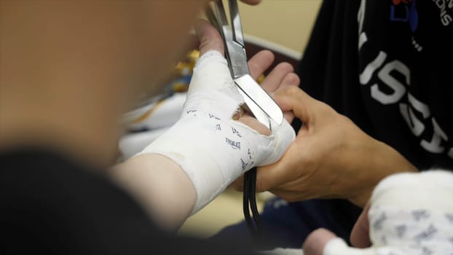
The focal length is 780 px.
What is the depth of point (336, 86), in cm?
105.4
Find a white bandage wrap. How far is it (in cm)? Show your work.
Pixel: (217, 132)
Edge pixels: (207, 52), (224, 188)
Size in the image = √((224 - 207)² + (188 - 52)²) = 137 px
Actual size ≈ 13.9 cm
Depth = focal length × actual size / size in the image = 780 × 13.9 / 137 = 79.1 cm
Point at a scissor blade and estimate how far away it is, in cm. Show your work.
Pixel: (259, 98)
Edge pixels: (239, 77), (281, 122)
Size in the image = √((281 - 239)² + (122 - 77)²) = 62 px
Actual size ≈ 6.8 cm
Depth = focal length × actual size / size in the image = 780 × 6.8 / 62 = 85.5 cm
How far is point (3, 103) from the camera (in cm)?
48.4
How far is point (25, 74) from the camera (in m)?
0.48
